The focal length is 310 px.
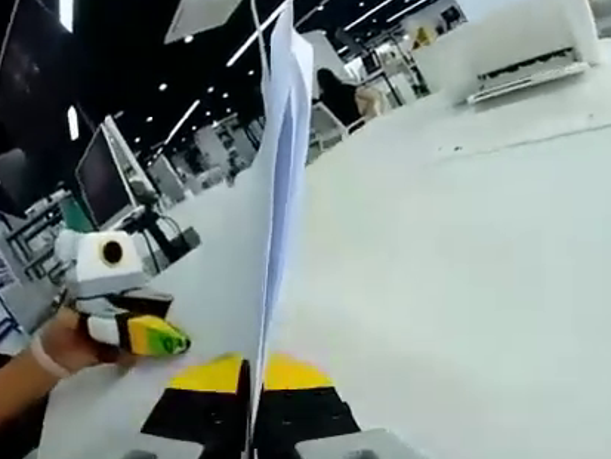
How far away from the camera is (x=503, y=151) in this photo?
29.6cm

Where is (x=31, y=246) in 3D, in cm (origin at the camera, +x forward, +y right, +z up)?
(392.4, -477.0, -37.4)

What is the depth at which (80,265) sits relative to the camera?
235mm

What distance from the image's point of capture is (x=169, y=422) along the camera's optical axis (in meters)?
0.062

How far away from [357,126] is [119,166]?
9.034ft

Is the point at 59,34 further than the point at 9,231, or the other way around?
the point at 9,231

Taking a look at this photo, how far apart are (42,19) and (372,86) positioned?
11.549 ft

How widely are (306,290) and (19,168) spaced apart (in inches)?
67.94

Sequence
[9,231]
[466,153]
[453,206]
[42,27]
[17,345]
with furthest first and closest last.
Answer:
[9,231] > [17,345] > [42,27] > [466,153] > [453,206]

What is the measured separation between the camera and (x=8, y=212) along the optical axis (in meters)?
3.763

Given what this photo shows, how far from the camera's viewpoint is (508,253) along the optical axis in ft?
0.574

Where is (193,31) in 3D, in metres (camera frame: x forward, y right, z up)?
(3.007, -1.251, 2.383)

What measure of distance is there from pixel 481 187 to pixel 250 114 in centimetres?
510.8

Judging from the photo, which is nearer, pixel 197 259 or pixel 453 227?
pixel 453 227

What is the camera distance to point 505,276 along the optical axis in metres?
0.161

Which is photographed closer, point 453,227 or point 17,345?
point 453,227

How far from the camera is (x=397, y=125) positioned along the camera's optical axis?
75.3cm

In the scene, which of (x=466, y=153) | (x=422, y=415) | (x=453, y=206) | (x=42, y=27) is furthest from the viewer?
(x=42, y=27)

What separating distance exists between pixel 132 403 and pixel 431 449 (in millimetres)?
245

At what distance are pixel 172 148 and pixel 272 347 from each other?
5.130 meters

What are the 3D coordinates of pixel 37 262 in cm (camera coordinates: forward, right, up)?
(373.3, -437.5, -62.9)

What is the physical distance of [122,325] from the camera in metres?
0.218

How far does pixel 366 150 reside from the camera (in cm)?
66.5
